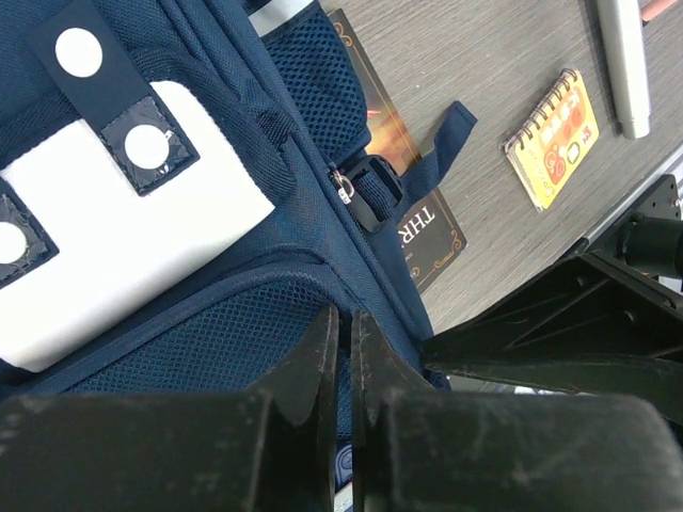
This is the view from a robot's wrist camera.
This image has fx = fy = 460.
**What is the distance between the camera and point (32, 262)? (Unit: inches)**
Around 5.5 inches.

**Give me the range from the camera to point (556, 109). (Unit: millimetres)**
Around 410 millimetres.

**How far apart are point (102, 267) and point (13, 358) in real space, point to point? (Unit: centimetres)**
Around 3.9 centimetres.

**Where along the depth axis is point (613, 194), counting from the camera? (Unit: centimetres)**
Around 49.7 centimetres.

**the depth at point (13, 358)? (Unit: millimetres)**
Around 142 millimetres.

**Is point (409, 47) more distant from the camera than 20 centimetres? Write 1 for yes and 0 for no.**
1

